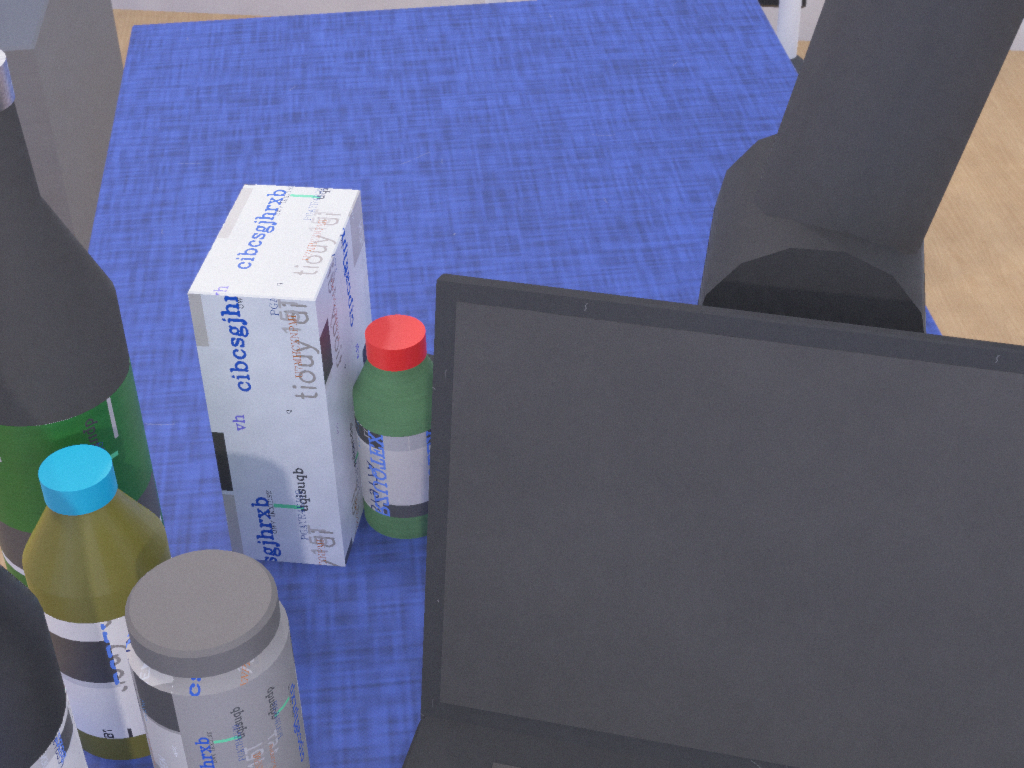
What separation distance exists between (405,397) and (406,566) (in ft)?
0.309

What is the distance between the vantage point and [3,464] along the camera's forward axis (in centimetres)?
69.4

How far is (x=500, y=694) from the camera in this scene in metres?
0.711

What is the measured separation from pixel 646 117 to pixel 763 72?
12.1 cm

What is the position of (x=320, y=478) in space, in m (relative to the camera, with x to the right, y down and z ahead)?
(-0.095, 0.047, 0.785)

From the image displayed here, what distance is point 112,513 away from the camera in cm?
66.3

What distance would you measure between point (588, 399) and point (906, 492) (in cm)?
13.2

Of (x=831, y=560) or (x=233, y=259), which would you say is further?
(x=233, y=259)

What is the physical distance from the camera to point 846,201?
663 millimetres

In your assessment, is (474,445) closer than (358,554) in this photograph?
Yes

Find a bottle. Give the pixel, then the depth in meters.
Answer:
(395, 426), 0.790 meters

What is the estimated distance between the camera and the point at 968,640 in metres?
0.648

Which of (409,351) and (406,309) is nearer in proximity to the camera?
(409,351)

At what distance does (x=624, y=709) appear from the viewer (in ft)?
2.290

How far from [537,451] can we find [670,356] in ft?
0.236

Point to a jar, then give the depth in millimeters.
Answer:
[214, 665], 598 millimeters

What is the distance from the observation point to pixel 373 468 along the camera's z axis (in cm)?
81.3

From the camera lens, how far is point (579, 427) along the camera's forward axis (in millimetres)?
657

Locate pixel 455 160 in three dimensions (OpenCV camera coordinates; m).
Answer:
(-0.041, -0.162, 1.155)
